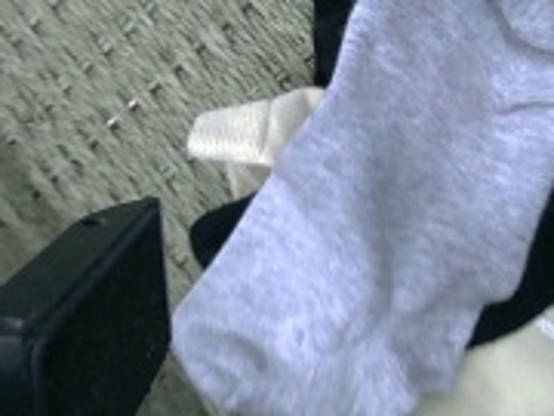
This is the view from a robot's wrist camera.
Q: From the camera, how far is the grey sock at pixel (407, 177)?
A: 15.5 cm
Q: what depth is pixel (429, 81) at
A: 15.3 cm
